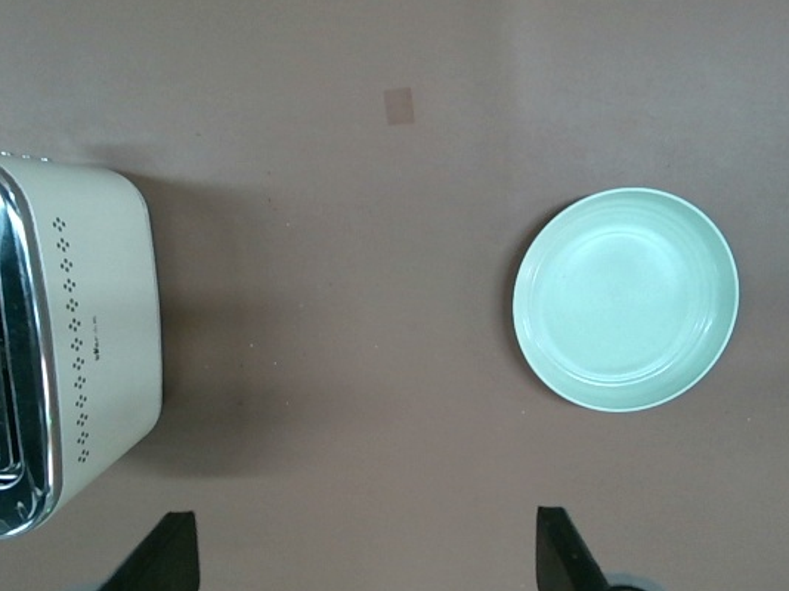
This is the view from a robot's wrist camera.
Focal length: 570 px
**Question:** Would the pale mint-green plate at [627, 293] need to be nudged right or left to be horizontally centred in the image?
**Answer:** left

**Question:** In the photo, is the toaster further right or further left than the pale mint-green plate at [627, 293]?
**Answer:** left

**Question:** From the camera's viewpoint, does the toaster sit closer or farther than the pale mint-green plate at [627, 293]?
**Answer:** closer

